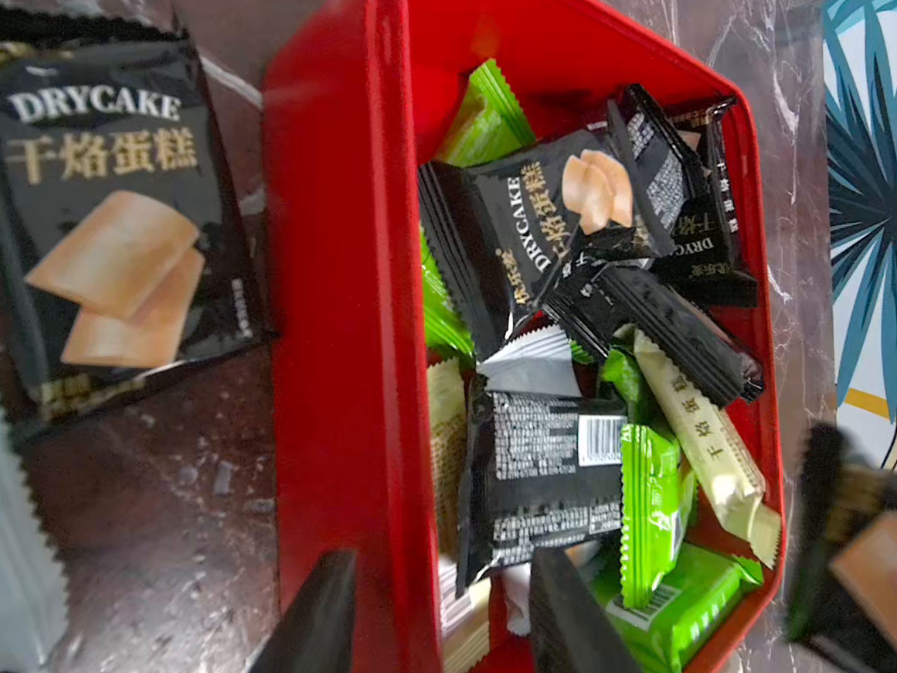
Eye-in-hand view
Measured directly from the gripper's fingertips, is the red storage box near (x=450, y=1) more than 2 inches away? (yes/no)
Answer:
Yes
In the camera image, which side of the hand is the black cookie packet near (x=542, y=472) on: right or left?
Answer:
Right
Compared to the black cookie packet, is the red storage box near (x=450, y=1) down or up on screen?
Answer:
Up
